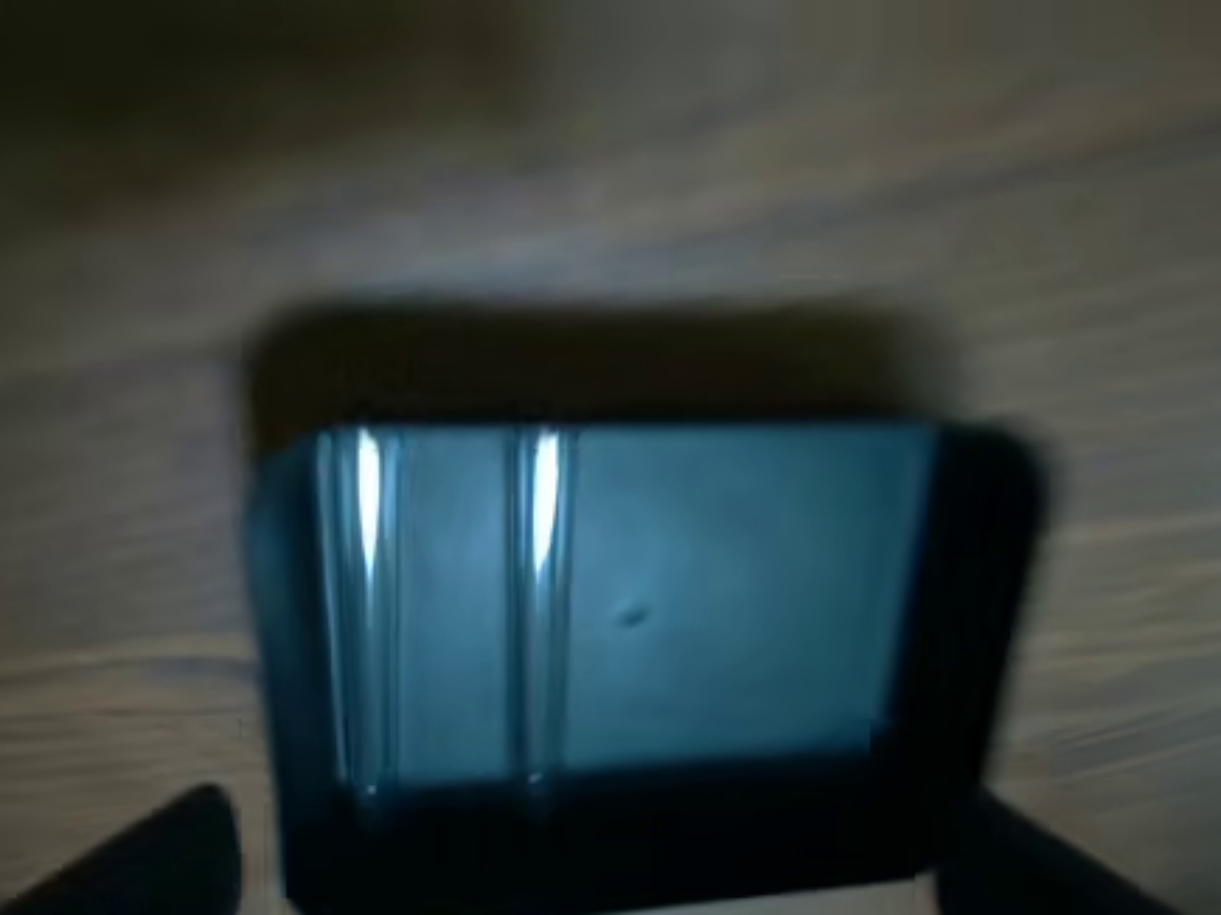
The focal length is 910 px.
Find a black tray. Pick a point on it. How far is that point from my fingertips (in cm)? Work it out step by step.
Where the fingertips would meet: at (583, 844), depth: about 9.6 cm
Black tray: at (635, 635), depth: about 25.4 cm
Forward = object depth - fingertip depth = 25.4 - 9.6 = 15.8 cm
Right of the fingertips: about 1.5 cm
Down from the fingertips: about 0.0 cm
Distance = sqrt(forward^2 + right^2 + down^2) = sqrt(15.8^2 + 1.5^2 + 0.0^2) = 15.9 cm
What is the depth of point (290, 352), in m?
0.214
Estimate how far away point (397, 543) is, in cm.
23.1
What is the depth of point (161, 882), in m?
0.082
